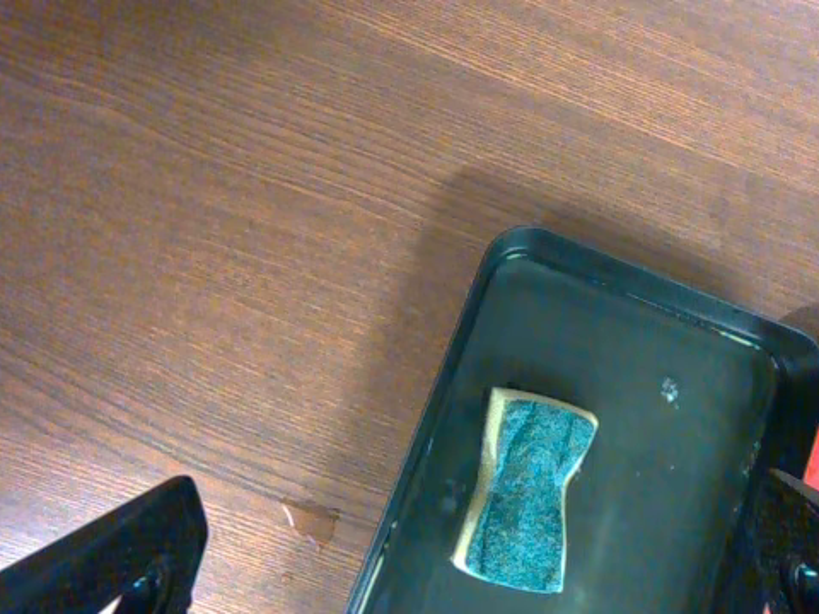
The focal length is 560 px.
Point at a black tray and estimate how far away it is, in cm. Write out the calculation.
Position in the image: (584, 331)
Endpoints: (426, 413), (739, 535)
Size in pixels = sqrt((739 - 426)^2 + (535 - 413)^2) = 336 px
Real size: about 18.5 cm
Distance from the camera = focal length * real size / size in pixels = 560 * 18.5 / 336 = 30.8 cm
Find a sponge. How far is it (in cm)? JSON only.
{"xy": [538, 432], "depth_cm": 27.8}
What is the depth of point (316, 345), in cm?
30.8
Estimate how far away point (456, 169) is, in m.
0.326
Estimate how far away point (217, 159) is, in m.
0.317
